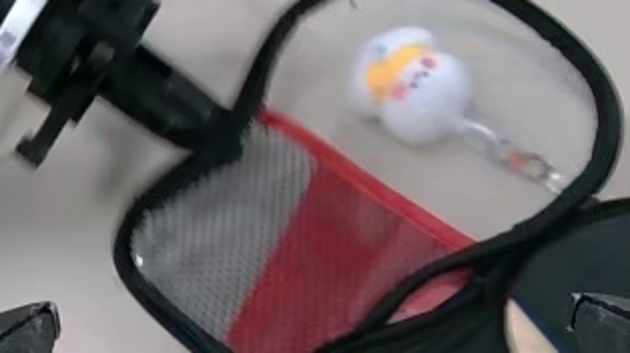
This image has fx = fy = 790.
Q1. How wide should I open the fingers to get around the small white plush charm in centimeters? Reply in plain English.
A1. The width of the small white plush charm is 4.4 cm.

Q2. how long is the small white plush charm actually, not in the image
(in centimeters) Reply in plain English.
A2. At full length, the small white plush charm measures close to 6.3 cm.

